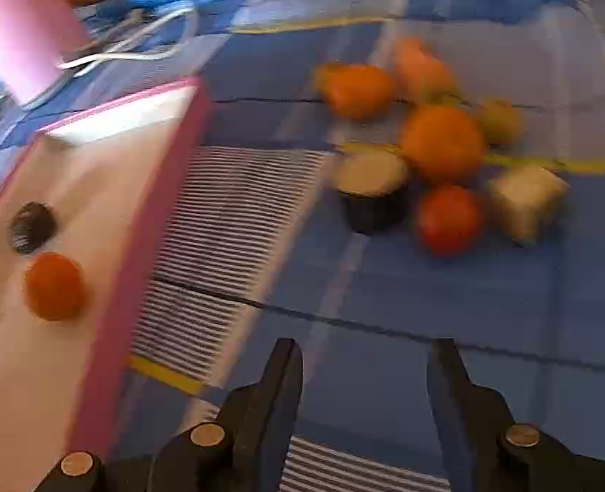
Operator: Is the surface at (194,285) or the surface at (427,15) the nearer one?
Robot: the surface at (194,285)
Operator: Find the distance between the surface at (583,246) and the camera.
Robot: 16.6 centimeters
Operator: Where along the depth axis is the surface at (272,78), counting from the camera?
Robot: 32.9 centimeters
